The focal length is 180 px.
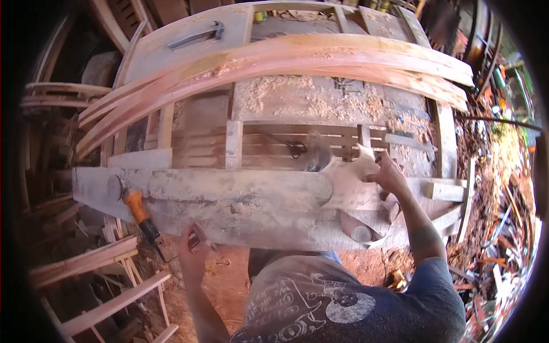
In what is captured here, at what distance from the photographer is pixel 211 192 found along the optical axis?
0.473 metres

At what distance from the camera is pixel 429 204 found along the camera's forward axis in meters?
0.450

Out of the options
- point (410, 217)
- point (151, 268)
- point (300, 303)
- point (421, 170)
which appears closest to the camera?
point (300, 303)

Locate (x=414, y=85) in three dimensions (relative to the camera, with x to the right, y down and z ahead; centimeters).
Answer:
(47.4, -32.3, 41.7)

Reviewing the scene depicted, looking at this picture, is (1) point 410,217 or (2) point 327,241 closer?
(1) point 410,217

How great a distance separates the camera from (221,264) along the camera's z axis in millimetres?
1329

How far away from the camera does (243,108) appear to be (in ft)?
1.662

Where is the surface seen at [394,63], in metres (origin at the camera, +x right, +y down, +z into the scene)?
(0.369, -0.365, 0.383)

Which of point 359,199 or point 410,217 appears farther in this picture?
point 359,199

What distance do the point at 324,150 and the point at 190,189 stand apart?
584mm

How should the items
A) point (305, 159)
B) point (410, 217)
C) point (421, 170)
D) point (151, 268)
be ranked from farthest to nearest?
point (151, 268) → point (305, 159) → point (421, 170) → point (410, 217)

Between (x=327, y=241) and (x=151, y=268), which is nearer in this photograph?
(x=327, y=241)

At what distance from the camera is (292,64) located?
40.6cm

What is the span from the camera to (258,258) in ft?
2.442

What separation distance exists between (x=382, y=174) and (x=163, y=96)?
0.662 metres

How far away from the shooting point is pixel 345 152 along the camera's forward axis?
84.3cm

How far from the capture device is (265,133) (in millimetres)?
803

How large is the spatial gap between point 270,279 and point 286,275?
0.120ft

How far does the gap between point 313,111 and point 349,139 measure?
16.52 inches

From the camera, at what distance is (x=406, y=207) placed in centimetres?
33.0

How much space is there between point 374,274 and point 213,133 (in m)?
1.718

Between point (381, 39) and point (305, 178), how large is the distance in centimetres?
50.2

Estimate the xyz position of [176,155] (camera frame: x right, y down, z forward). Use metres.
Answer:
(-0.574, -0.120, 0.850)
